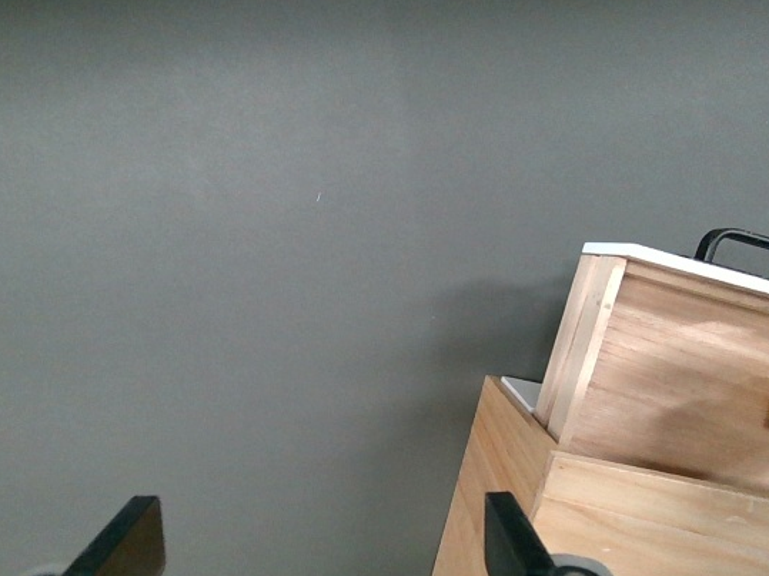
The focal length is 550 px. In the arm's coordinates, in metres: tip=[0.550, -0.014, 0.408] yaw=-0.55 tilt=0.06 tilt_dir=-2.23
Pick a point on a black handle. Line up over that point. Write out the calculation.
Black handle: at (709, 243)
Going straight down, the gripper lands at: (354, 320)
Gap right in the image ≈ 0.270 m
Gap up in the image ≈ 0.076 m
Image right, in the arm's axes = (cos(yaw), sin(yaw)) = (cos(-0.55), sin(-0.55)) = (0.853, -0.523)
Image up, in the arm's axes = (-sin(yaw), cos(yaw)) = (0.523, 0.853)
Move = gap right × image right + gap up × image up = 0.270 × (0.853, -0.523) + 0.076 × (0.523, 0.853) = (0.270, -0.076) m
Goal = tip + move = (0.550, -0.014) + (0.270, -0.076) = (0.820, -0.090) m
Distance to move = √(0.270² + (-0.076)²) = 0.280 m
Lined up before the move (within 0.02 m)? 0.280 ≥ 0.02, so no
